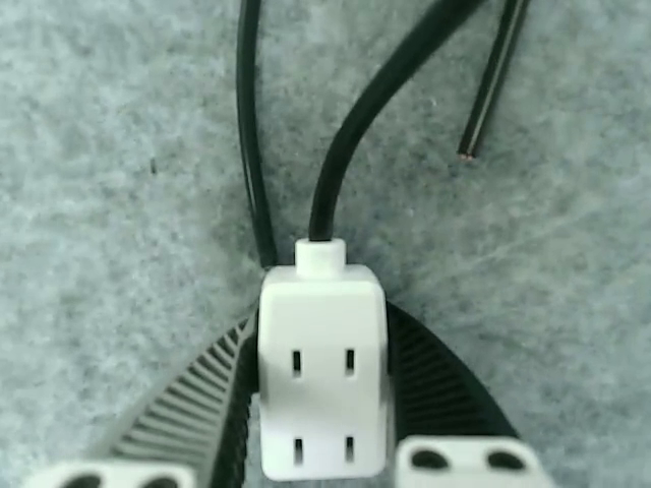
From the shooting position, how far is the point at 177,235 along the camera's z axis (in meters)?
0.11

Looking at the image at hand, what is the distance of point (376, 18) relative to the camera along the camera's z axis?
10.1 cm

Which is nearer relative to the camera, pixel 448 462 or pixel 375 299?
pixel 448 462

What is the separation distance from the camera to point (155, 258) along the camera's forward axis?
4.44 inches

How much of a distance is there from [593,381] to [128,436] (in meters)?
0.12

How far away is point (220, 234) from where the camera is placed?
11.2 centimetres

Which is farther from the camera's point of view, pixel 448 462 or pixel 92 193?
pixel 92 193

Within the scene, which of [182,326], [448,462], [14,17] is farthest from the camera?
[182,326]

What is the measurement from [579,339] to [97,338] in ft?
0.43

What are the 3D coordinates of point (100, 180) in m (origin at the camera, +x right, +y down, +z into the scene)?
(-0.052, -0.014, 0.107)

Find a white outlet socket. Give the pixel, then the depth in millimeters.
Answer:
[323,377], 100 millimeters

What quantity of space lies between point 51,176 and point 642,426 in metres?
0.18

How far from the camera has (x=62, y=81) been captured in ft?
0.33

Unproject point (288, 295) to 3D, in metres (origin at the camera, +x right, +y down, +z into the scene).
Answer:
(-0.008, 0.011, 0.098)

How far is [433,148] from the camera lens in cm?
11.1

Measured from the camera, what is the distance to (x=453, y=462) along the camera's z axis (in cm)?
7.1

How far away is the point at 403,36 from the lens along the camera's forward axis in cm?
10.3

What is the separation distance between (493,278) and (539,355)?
0.094 ft
